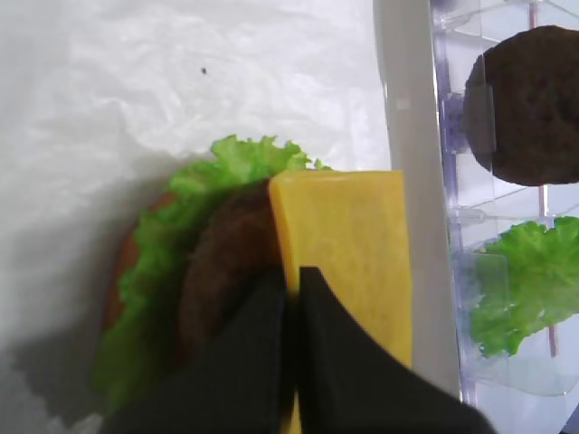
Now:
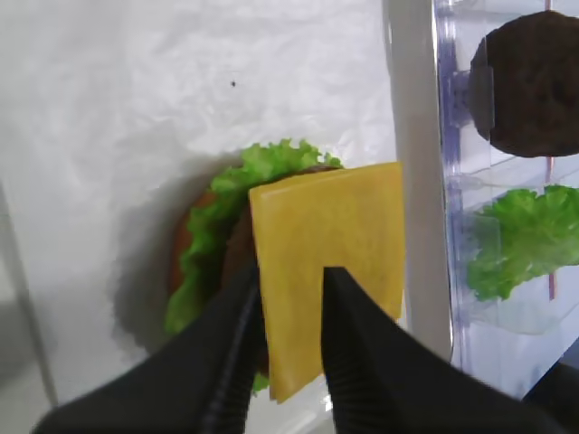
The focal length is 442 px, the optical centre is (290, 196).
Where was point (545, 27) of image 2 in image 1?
[546, 41]
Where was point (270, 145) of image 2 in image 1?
[250, 140]
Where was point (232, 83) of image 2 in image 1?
[202, 70]
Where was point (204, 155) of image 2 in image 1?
[162, 153]
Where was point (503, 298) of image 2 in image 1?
[510, 353]
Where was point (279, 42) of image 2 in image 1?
[259, 32]
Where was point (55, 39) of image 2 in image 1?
out of view
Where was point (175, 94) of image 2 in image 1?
[127, 73]
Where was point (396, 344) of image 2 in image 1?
on the gripper
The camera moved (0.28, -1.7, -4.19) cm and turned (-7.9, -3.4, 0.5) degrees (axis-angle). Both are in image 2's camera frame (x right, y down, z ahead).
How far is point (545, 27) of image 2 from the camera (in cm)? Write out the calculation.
In image 1: (546, 41)
Lens distortion: small
With the camera's turn undone = (546, 41) rotated by (7.9, 3.4, -0.5) degrees = (598, -42)
Shift in y = -42 - 27 = -69 px
Pixels from centre = -42 - 196 = -238 px
Depth = (focal length × move down - pixels from centre × move ahead) / shift = (442 × (-1.7) - (-238) × (-4.19)) / (-69) = (-751.4 - 997.22) / (-69) = -1748.62 / (-69) = 25.3 cm
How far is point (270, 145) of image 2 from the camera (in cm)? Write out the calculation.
In image 1: (250, 140)
Lens distortion: small
With the camera's turn undone = (250, 140) rotated by (7.9, 3.4, -0.5) degrees = (275, 77)
Shift in y = 77 - 145 = -68 px
Pixels from centre = 77 - 196 = -119 px
Depth = (focal length × move down - pixels from centre × move ahead) / shift = (442 × (-1.7) - (-119) × (-4.19)) / (-68) = (-751.4 - 498.61) / (-68) = -1250.01 / (-68) = 18.4 cm
